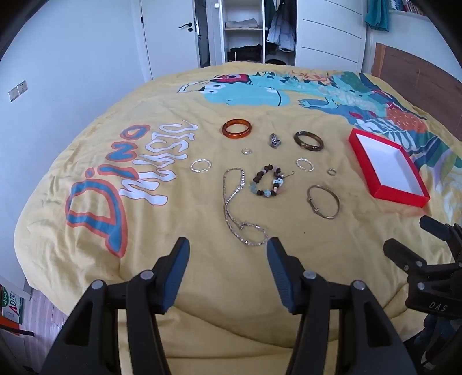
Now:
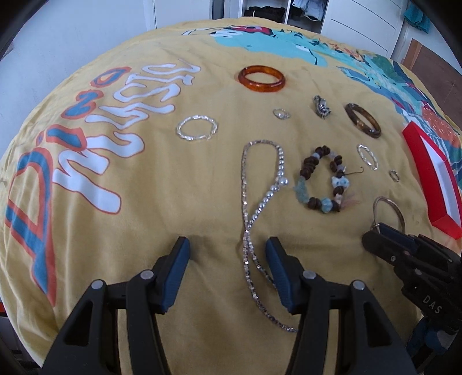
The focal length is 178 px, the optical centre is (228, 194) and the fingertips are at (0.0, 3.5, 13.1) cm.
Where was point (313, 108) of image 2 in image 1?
[268, 143]
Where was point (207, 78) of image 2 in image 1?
[202, 133]
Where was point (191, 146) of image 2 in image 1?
[199, 174]
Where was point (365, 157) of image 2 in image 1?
[301, 165]
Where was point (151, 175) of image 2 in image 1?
[182, 188]
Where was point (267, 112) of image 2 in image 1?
[238, 151]
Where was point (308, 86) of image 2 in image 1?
[267, 127]
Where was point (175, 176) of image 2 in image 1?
[193, 188]
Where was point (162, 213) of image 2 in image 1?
[188, 201]
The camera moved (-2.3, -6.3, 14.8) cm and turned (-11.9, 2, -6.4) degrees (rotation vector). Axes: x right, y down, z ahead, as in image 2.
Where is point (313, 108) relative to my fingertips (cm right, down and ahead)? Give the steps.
Match in image 1: (268, 143)
Lens distortion: too large to triangulate
Depth ≈ 20.2 cm
Right of the camera ≈ 11.5 cm
Down from the camera ≈ -11.8 cm
Offset = (right, down, depth) - fingertips = (11.5, -11.8, 20.2) - (0.0, 3.5, 13.1) = (11.5, -15.3, 7.1) cm
Between the fingers? no
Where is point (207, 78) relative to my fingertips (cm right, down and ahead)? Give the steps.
Match in image 1: (202, 133)
Lens distortion: too large to triangulate
Depth ≈ 21.8 cm
Right of the camera ≈ -3.1 cm
Down from the camera ≈ -17.0 cm
Offset = (right, down, depth) - fingertips = (-3.1, -17.0, 21.8) - (0.0, 3.5, 13.1) = (-3.1, -20.5, 8.7) cm
Between the fingers? no
